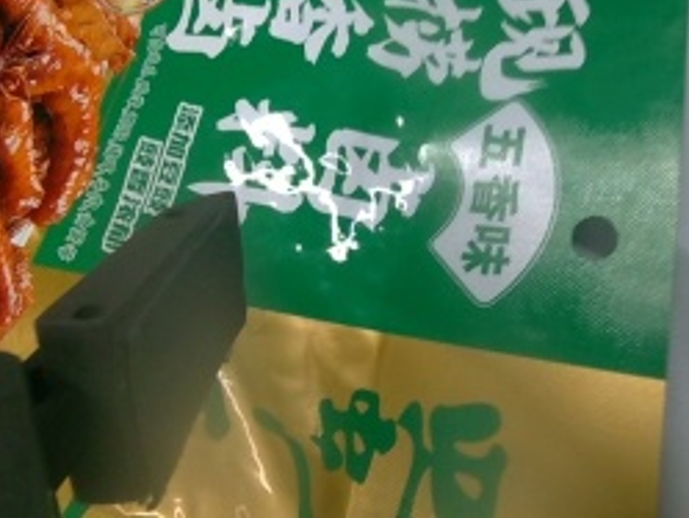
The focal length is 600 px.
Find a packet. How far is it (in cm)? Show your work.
Pixel: (402, 73)
Opposite edges: (78, 192), (676, 192)
Apparent size = 676 - 78 = 598 px
True size ≈ 12.8 cm
Depth = focal length * true size / apparent size = 600 * 12.8 / 598 = 12.8 cm
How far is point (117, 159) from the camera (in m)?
0.138
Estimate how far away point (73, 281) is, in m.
0.129
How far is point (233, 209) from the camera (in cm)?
9.3
